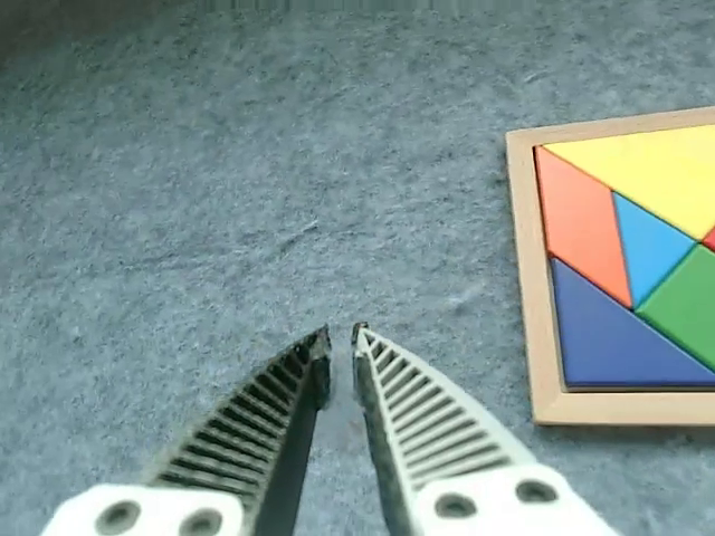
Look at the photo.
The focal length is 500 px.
> Is pixel (x=427, y=250) further away from the camera than pixel (x=692, y=398)?
Yes
> Measure how far pixel (x=639, y=149) and pixel (x=69, y=136) are from each other. Answer in a sentence.
Measured in 3D, the distance from pixel (x=639, y=149) to pixel (x=69, y=136) is 30.3 centimetres.
> How far does pixel (x=69, y=136) lie from the point of view of this shot? Answer in a sentence.
The camera's distance to pixel (x=69, y=136) comes out to 30.3 centimetres.
> In this picture, how far from the camera is pixel (x=647, y=35)? Answer in a sentence.
Relative to the camera, pixel (x=647, y=35) sits at a depth of 22.9 centimetres.
> How far does pixel (x=231, y=475) sit from pixel (x=427, y=250)? Answer in a sentence.
The 3D distance between pixel (x=427, y=250) and pixel (x=231, y=475) comes to 14.8 centimetres.
> please estimate depth for pixel (x=638, y=293)
Answer in a sentence.
In camera coordinates, pixel (x=638, y=293) has a depth of 17.8 centimetres.
> Which is nearer to the camera, would you say: pixel (x=639, y=149) or pixel (x=231, y=475)? Answer in a sentence.
For pixel (x=639, y=149) versus pixel (x=231, y=475), closer to the camera is pixel (x=231, y=475).
> Distance between pixel (x=647, y=35) and pixel (x=638, y=293) please
Answer in a sentence.
The 3D distance between pixel (x=647, y=35) and pixel (x=638, y=293) comes to 13.0 centimetres.
